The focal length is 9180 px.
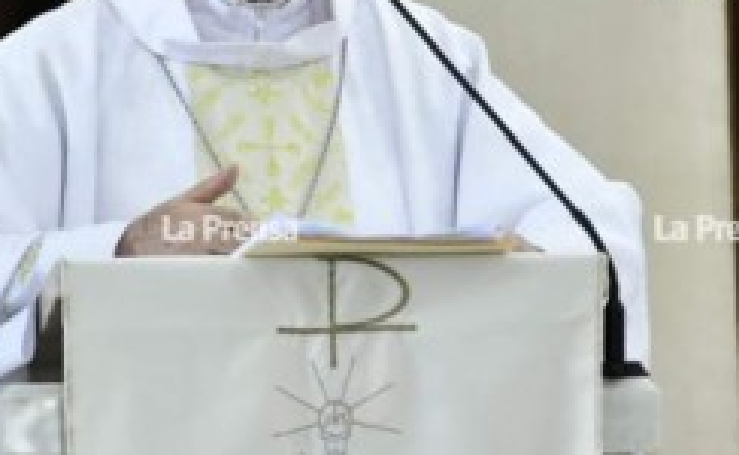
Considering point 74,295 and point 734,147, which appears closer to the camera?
point 74,295

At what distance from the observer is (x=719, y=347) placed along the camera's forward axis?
44.2ft

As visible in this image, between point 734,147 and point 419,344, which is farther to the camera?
point 734,147

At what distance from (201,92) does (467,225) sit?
640 millimetres

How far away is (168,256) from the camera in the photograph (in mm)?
10948

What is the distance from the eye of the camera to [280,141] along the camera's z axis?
1276 cm

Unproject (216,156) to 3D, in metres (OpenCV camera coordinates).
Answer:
(-0.21, -0.10, 12.67)

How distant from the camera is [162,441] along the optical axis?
1076 cm

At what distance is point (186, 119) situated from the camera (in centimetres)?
1268

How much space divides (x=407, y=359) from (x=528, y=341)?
0.15 metres

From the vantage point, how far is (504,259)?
10922mm

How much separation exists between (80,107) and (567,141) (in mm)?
1279

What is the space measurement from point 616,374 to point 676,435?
92.0 inches

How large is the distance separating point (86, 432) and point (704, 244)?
9.59 feet

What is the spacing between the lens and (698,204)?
13.6 m

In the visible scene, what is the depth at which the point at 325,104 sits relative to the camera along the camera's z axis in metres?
12.8

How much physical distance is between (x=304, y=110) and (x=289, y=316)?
198 centimetres

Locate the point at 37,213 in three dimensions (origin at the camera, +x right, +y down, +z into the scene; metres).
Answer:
(-0.44, -0.02, 12.20)

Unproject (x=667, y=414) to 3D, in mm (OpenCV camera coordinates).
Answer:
(435, 272, 13392)

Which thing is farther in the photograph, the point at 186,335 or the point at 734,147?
the point at 734,147

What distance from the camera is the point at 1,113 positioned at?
12190 mm
